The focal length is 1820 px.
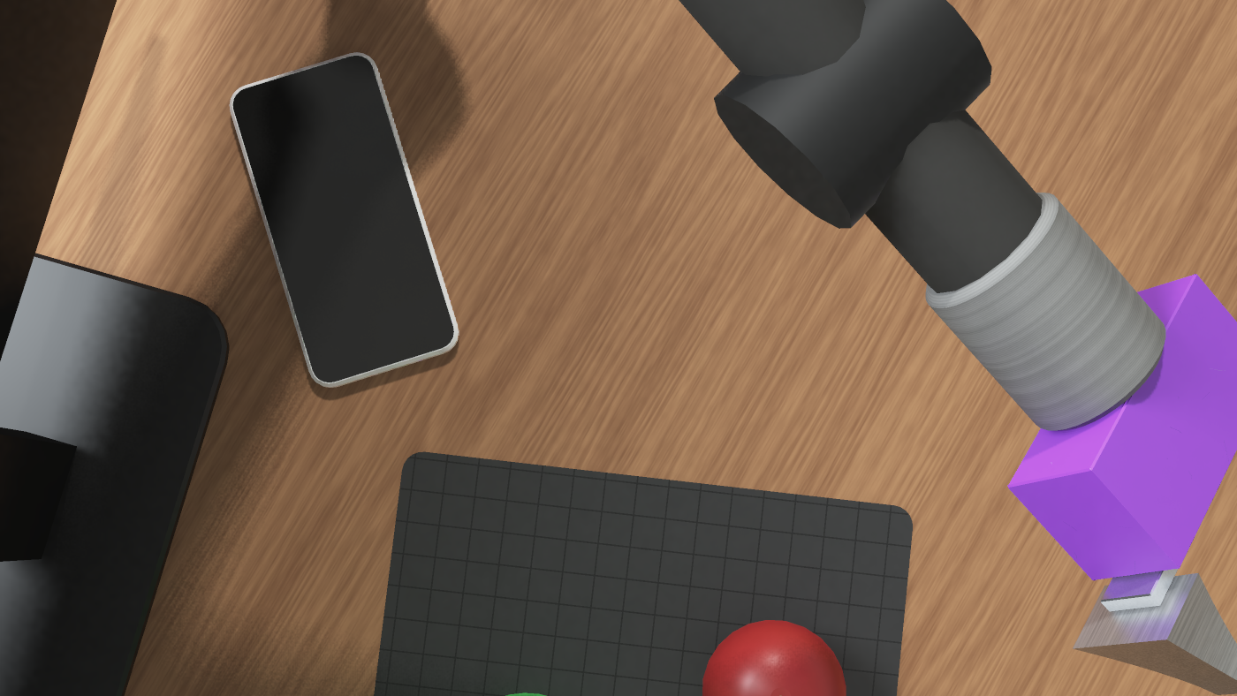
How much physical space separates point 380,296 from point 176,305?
3.81 inches

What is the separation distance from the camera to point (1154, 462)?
1.980ft

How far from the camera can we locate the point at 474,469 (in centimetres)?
86.8

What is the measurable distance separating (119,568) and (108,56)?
248 mm

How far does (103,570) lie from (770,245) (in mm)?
352

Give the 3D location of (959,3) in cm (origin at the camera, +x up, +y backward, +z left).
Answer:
(17.0, -89.5, -16.8)

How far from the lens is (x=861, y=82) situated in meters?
0.562

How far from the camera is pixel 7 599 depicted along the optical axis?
84.9cm

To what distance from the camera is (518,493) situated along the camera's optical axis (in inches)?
34.13

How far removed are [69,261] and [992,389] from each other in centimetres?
44.9

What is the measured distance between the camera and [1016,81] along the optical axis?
2.925ft

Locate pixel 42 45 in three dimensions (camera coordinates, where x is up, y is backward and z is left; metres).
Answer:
(0.124, -0.743, 0.235)

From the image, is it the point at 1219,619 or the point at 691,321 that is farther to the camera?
the point at 691,321

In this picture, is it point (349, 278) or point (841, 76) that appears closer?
point (841, 76)

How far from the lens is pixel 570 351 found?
0.875m

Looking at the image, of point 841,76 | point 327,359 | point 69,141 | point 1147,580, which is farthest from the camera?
point 327,359

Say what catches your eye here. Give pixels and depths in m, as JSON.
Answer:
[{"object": "phone", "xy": [344, 220], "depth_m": 0.871}]

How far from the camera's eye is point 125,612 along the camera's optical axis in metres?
0.849
